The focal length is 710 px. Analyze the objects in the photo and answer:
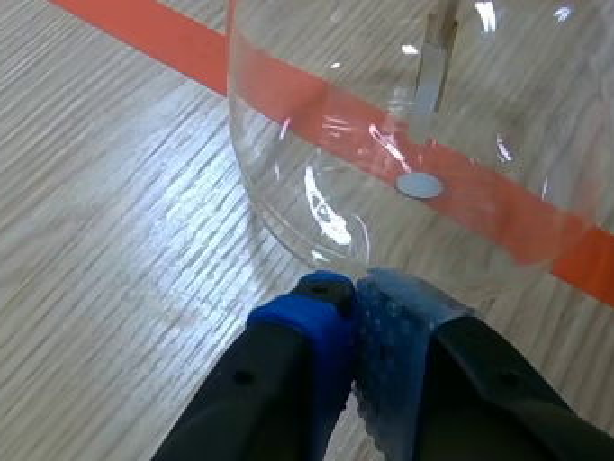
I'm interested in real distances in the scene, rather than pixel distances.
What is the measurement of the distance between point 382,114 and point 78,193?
88 mm

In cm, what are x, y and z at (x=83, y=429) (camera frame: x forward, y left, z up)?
(16.0, 5.2, -4.6)

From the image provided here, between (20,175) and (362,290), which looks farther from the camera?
(20,175)

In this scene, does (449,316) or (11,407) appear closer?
(449,316)

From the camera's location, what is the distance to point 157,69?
0.711 ft

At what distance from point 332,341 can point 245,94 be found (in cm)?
10.2

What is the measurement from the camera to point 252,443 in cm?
9.1

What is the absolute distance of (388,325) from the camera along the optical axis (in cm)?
13.2

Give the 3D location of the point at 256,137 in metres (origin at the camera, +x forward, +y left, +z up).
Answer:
(0.202, 0.014, 0.026)

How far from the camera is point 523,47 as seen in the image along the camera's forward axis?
222 millimetres

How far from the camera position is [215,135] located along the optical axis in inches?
8.02

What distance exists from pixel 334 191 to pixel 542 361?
0.07 m

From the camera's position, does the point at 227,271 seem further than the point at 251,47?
No

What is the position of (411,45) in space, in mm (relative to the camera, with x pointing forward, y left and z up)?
(220, -32, 56)

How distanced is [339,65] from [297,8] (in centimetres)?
2.7

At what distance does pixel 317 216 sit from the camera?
18.8 cm

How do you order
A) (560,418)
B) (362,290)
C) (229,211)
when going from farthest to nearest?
(229,211), (362,290), (560,418)

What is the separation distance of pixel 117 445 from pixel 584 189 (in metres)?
0.14

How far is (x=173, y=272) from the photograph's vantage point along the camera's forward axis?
0.18m

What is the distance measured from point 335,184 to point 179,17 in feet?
0.27

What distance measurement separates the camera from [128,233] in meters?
0.19

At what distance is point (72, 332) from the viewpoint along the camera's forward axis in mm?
172

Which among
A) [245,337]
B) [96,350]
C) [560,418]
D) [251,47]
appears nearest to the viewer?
[560,418]
